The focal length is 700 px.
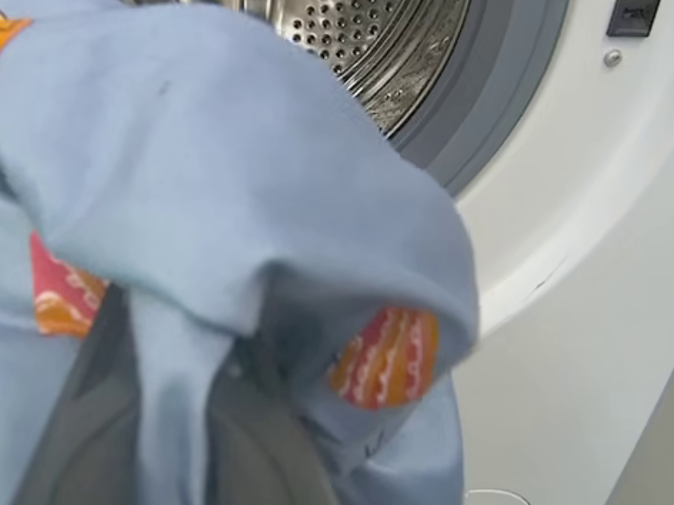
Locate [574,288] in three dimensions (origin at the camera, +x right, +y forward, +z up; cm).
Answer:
(13.3, 44.8, -2.0)

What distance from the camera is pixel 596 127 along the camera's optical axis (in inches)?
15.85

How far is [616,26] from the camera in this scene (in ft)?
1.215

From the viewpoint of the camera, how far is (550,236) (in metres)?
0.433

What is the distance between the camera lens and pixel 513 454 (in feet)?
1.743

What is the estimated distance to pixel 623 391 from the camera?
51.2 cm

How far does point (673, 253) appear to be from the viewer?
447 mm

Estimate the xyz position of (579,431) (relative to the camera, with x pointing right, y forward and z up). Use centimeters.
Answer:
(15.5, 52.9, -11.7)

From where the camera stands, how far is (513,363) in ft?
1.560

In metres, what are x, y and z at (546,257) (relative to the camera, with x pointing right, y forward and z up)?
(0.115, 0.436, -0.002)

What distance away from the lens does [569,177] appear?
417 mm

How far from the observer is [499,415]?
0.504 metres
